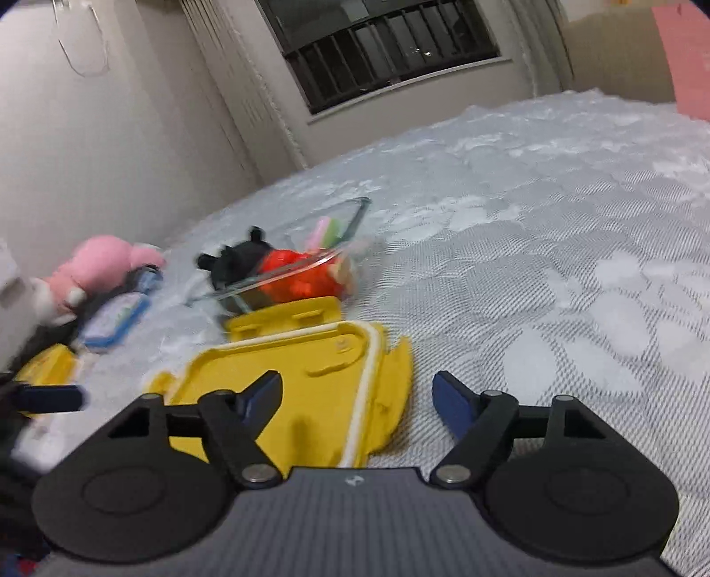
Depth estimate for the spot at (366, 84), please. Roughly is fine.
1.89 m

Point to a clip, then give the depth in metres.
(395, 364), 0.18 m

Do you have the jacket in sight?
no

